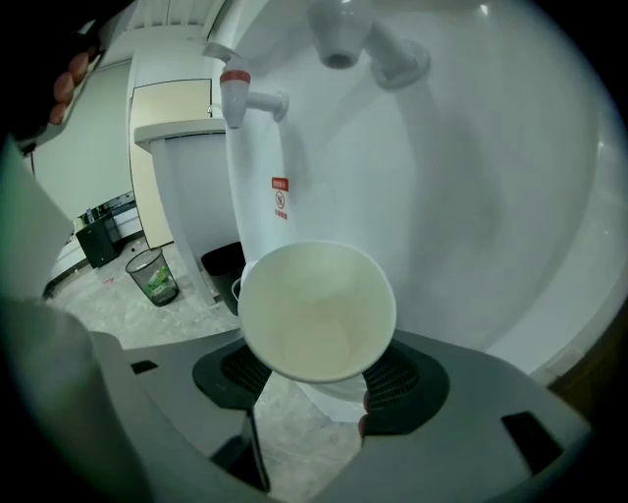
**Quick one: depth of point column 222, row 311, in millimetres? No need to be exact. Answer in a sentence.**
The z-distance from the camera to point column 222, row 311 is 693 mm.

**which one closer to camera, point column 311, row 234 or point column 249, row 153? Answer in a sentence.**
Measured from the camera, the closer of point column 311, row 234 and point column 249, row 153 is point column 311, row 234.

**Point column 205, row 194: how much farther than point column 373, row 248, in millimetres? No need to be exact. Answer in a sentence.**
The depth gap between point column 373, row 248 and the farther point column 205, row 194 is 423 mm.

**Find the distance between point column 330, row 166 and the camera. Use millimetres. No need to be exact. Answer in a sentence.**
Point column 330, row 166 lies at roughly 87 mm from the camera.

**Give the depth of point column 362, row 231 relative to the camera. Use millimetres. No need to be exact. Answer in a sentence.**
The distance between the camera and point column 362, row 231 comes out to 85 mm.

